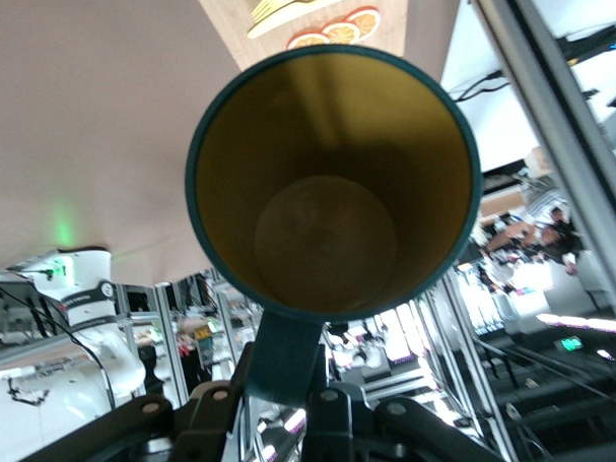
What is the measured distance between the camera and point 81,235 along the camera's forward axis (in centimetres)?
95.0

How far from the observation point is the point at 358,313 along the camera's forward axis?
10.9 centimetres

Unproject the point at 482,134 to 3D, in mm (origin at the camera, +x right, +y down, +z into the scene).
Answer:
(514, -284, 1151)

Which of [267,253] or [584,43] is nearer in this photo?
[267,253]

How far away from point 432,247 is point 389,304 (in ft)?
0.127

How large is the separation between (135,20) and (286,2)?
0.171 metres

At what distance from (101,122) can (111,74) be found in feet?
0.347

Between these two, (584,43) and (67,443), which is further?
(584,43)

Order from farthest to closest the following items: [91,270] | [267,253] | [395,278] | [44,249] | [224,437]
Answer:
1. [91,270]
2. [44,249]
3. [267,253]
4. [395,278]
5. [224,437]

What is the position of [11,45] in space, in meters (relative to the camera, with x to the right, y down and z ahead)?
(-0.316, -0.198, 0.417)

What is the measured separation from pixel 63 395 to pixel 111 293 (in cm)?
27.1

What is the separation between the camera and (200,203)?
0.112 m

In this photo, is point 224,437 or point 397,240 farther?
point 397,240

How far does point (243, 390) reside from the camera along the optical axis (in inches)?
4.94

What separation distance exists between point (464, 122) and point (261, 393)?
0.102 metres

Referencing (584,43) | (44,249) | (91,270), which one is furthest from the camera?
(91,270)

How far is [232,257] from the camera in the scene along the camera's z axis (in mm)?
126

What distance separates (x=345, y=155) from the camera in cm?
16.9

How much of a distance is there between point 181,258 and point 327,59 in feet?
4.549

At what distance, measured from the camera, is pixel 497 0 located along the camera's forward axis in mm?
411

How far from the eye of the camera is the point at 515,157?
1.501m

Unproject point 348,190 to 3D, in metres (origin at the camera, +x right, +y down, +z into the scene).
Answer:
(0.020, -0.020, 0.196)

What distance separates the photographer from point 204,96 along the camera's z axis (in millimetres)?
598
